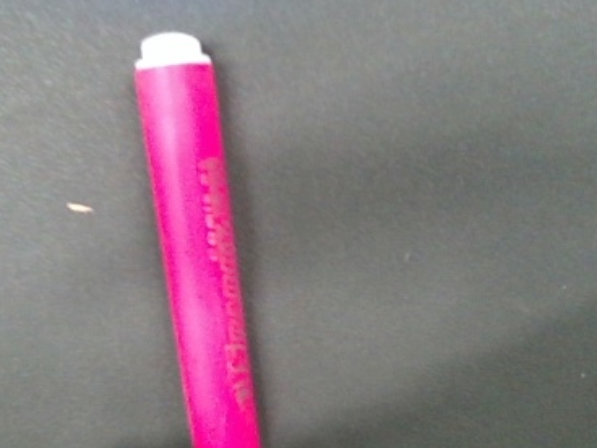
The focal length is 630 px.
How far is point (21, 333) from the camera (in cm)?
14.9
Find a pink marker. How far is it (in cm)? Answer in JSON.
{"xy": [172, 70], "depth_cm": 13.0}
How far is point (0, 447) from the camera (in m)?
0.155
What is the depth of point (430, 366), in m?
0.152
